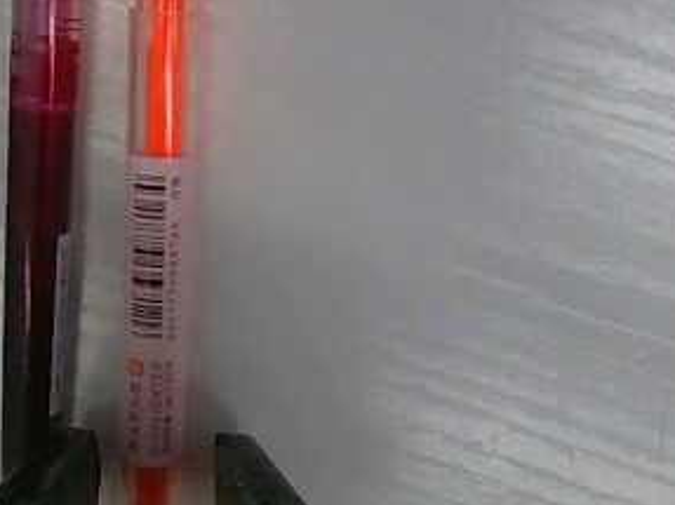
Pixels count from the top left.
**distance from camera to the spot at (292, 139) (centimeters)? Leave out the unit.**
13.5

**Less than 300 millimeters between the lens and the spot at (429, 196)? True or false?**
true

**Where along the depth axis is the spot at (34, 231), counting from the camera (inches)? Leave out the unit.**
5.2

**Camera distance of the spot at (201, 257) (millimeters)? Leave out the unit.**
140

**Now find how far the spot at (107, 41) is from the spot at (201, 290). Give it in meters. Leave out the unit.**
0.039

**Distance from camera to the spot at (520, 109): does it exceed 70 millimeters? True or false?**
true

